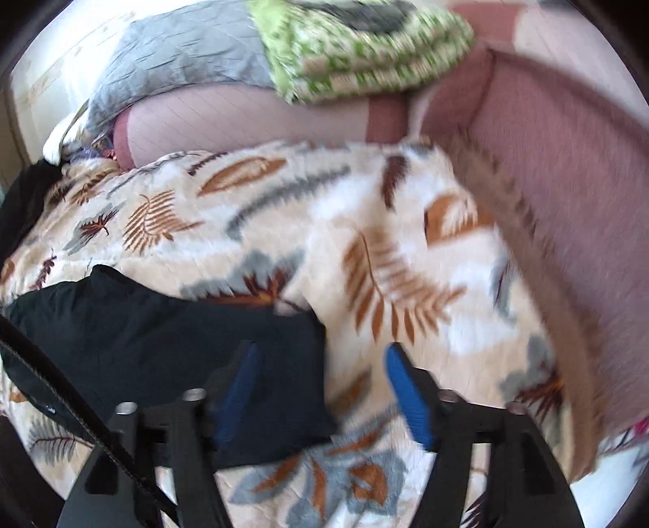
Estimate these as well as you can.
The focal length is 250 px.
What's the distance to the pants at (170,349) from the camera position? A rough figure will do. Spell it out.
Answer: Twenty-one centimetres
What's the z-distance of the surface at (427,344) from the camera? A rough figure will do. Spell it out.
Answer: Twenty-two centimetres
Which sits further from the lens, the surface at (349,277) or the surface at (310,392)?
Answer: The surface at (349,277)
camera distance: the surface at (422,273) less than the surface at (189,107)? (Y/N)
Answer: Y
Given 30 centimetres, is the surface at (245,470) nearer the camera than that? (Y/N)
Answer: Y
how far away is the surface at (415,256) from the camera in this shot
A rough figure will do. Spell it out.
Answer: Twenty-nine centimetres
